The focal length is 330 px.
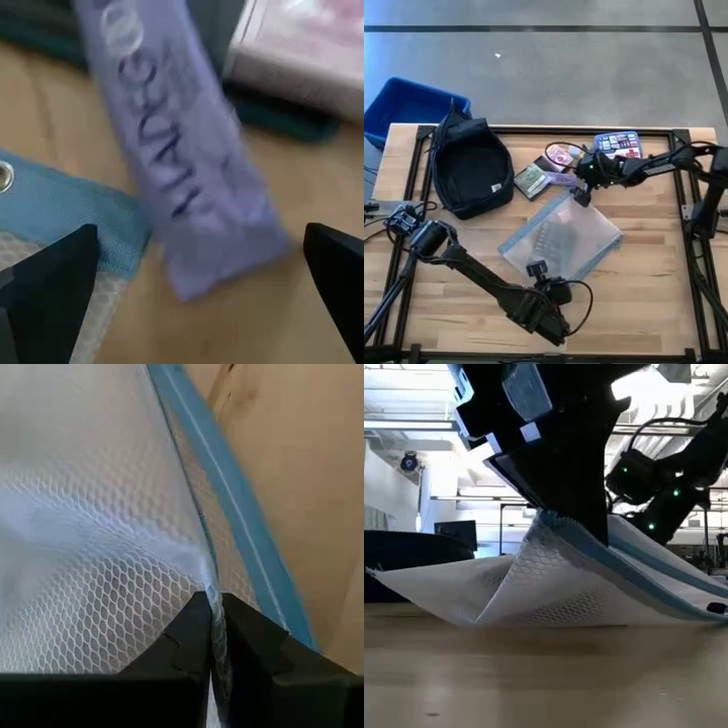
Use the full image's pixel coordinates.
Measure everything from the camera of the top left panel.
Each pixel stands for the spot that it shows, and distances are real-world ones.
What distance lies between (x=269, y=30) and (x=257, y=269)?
7.3 centimetres

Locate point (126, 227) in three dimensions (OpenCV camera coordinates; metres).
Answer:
(-0.018, 0.014, 0.105)

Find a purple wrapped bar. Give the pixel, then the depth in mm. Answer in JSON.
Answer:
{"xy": [184, 173], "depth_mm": 90}

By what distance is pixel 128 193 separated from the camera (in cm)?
10.8

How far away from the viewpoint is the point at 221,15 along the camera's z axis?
12.4cm

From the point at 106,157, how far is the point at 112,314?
51 millimetres

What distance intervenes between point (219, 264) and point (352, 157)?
60 mm

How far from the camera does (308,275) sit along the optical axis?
102 mm

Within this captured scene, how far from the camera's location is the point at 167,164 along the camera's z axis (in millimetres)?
91

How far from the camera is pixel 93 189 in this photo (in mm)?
109

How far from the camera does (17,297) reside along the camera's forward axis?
0.060m

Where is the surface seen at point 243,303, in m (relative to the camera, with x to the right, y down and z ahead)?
(0.019, 0.037, 0.100)

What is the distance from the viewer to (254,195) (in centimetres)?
9.2

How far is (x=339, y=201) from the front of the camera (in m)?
0.109

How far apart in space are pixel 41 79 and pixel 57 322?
8.7 centimetres
